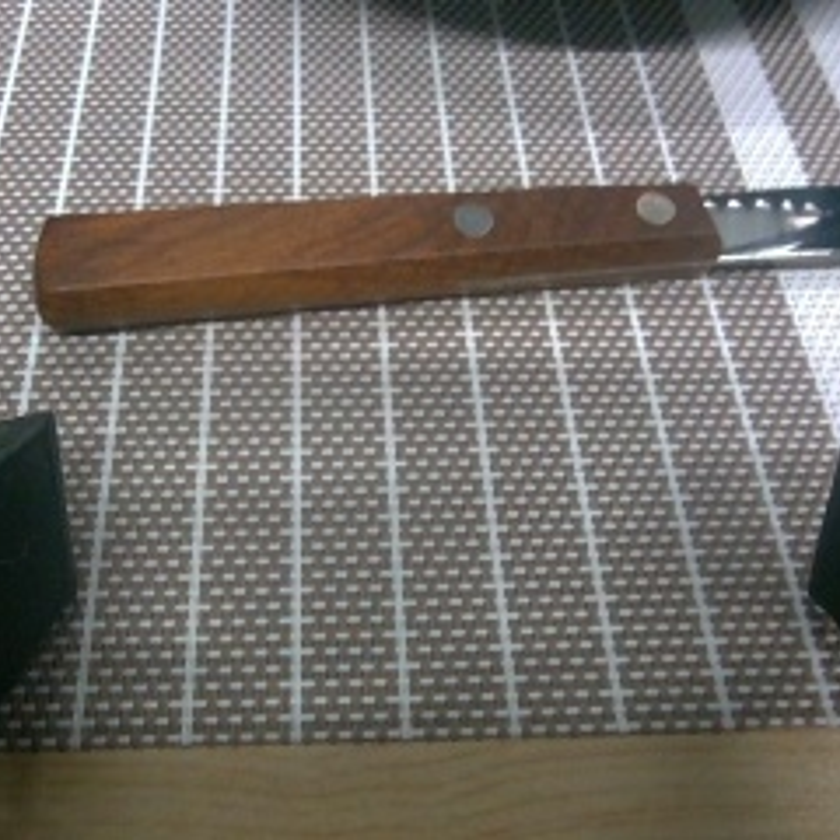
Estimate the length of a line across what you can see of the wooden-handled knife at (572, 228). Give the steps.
Actual span ≈ 1.4 cm
Edge pixels: (570, 188), (577, 286)
Apparent span = √((577 − 570)² + (286 − 188)²) = 98 px
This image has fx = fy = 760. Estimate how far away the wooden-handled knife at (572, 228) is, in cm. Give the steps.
Distance from the camera = focal length × actual span ÷ apparent span = 760 × 1.4 ÷ 98 = 10.9 cm
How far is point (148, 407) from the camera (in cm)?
10.7
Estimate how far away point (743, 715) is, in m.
0.09
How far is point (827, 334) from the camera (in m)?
0.12
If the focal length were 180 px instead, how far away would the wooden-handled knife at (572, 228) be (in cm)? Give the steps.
Distance from the camera = focal length × actual span ÷ apparent span = 180 × 1.4 ÷ 98 = 2.6 cm
